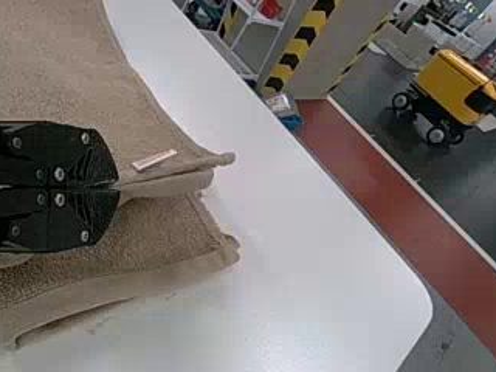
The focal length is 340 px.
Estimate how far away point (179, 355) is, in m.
0.209
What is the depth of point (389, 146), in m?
2.912
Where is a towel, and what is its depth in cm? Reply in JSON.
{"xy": [36, 58], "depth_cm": 31.5}
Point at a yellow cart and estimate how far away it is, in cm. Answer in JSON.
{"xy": [451, 96], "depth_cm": 322.3}
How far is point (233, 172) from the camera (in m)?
0.351
